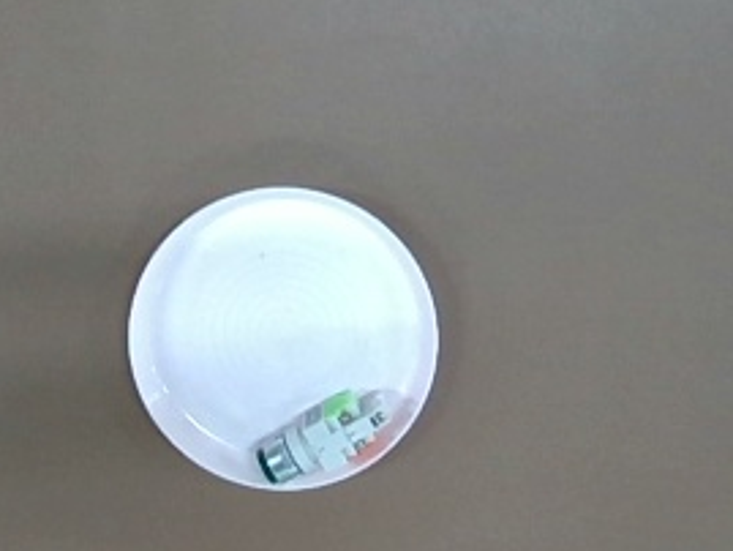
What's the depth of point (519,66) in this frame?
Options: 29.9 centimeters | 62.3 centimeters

62.3 centimeters

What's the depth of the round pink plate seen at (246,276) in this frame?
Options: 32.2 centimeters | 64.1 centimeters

64.1 centimeters

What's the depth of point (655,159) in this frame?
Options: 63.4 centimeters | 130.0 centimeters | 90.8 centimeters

63.4 centimeters

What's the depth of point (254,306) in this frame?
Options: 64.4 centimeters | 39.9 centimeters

64.4 centimeters

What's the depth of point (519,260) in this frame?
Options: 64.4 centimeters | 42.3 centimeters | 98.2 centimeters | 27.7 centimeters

64.4 centimeters

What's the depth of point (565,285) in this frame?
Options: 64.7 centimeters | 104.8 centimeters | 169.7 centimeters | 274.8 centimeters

64.7 centimeters

